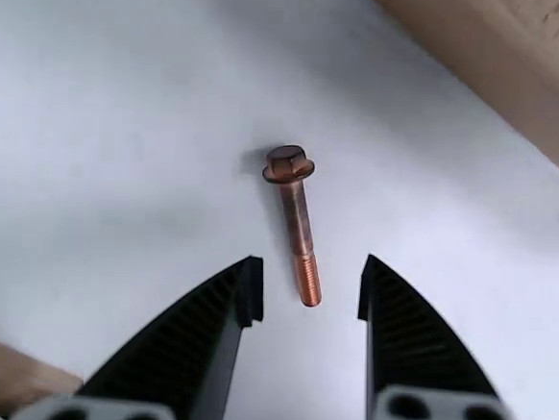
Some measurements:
1. Give me the direct distance from point (x=398, y=418) to point (x=123, y=380). I need it in centimeters.
Between point (x=398, y=418) and point (x=123, y=380), the distance is 5.2 centimetres.
2. What's the distance to point (x=473, y=132) from the camera position (centimeters)?
Measured from the camera, point (x=473, y=132) is 19.4 centimetres away.
3. Tell me the distance from the viewpoint to point (x=398, y=418). I need it in centimeters.
The distance from the camera to point (x=398, y=418) is 7.3 centimetres.
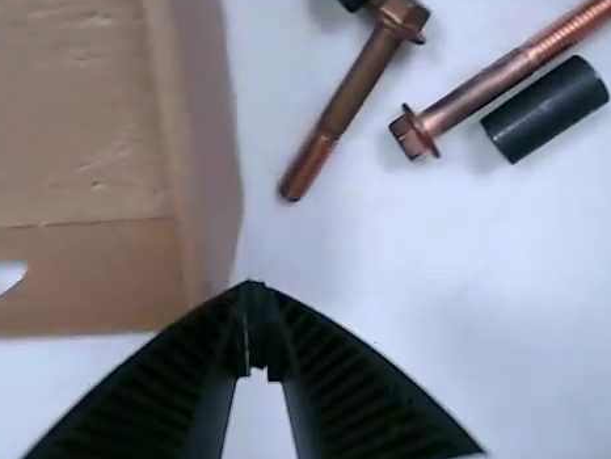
4. Give me the direct distance from point (x=367, y=127) to the bolt near (x=354, y=93). I need it in centimeters.
Between point (x=367, y=127) and the bolt near (x=354, y=93), the distance is 1.8 centimetres.
5. What's the distance to the bolt near (x=354, y=93) from the camera position (centimeters)?
Measured from the camera, the bolt near (x=354, y=93) is 19.1 centimetres away.
6. Tell me the distance from the viewpoint to the table near (x=536, y=297). I need it in centimeters.
The distance from the camera to the table near (x=536, y=297) is 22.8 centimetres.
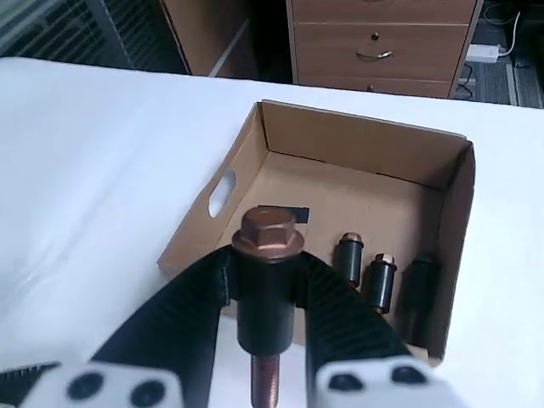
7. Give me the direct distance from point (x=28, y=194) to point (x=461, y=298). I need it in centimeters.
Between point (x=28, y=194) and point (x=461, y=298), the distance is 43.5 centimetres.
8. What's the distance to point (x=28, y=194) from the camera position (centimeters)?
Measured from the camera, point (x=28, y=194) is 41.5 centimetres away.
9. Tell me the distance from the viewpoint to the sleeved bolt near (x=265, y=293). I need it in centimeters.
The distance from the camera to the sleeved bolt near (x=265, y=293) is 12.9 centimetres.
